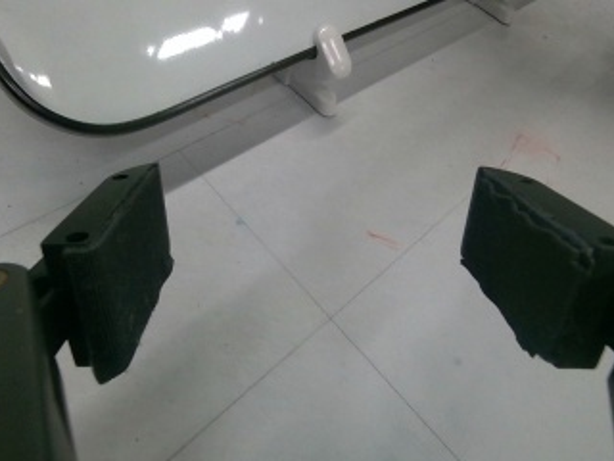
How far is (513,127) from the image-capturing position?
0.744 feet

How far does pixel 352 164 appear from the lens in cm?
18.8

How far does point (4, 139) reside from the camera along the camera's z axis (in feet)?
0.514

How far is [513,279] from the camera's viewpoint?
0.089 m

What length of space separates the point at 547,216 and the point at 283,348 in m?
0.088

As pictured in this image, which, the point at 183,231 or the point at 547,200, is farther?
the point at 183,231

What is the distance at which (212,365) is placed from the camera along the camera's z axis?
13.0cm

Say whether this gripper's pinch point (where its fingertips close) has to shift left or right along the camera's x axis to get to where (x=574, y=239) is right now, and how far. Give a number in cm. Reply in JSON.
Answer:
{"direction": "right", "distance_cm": 4.6}

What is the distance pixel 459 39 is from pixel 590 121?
0.296 feet

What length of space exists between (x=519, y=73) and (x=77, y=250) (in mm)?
268

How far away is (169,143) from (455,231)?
0.416ft

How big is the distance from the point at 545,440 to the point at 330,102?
0.516 feet

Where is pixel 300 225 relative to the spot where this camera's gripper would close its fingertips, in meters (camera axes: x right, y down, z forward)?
(-0.003, 0.003, 0.057)

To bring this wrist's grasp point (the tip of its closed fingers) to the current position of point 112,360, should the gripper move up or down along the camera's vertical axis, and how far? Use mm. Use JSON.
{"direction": "down", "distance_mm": 29}

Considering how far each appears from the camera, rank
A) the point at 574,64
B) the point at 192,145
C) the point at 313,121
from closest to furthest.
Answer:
the point at 192,145 < the point at 313,121 < the point at 574,64

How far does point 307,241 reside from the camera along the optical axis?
162 millimetres

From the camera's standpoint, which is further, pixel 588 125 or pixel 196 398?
pixel 588 125

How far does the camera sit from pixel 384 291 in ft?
0.515

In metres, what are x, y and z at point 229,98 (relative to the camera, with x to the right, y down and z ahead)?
(-0.037, -0.062, 0.194)

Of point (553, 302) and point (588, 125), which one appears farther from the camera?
point (588, 125)

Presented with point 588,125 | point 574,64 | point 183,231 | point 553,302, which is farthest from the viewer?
point 574,64

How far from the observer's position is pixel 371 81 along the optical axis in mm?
222

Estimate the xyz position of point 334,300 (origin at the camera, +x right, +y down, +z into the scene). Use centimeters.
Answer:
(1.0, 2.5, 15.1)

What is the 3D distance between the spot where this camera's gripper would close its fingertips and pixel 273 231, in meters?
0.055

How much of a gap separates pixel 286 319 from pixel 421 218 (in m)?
0.076

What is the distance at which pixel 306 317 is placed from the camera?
145 mm

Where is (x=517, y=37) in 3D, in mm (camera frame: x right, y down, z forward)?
(138, -127, 277)
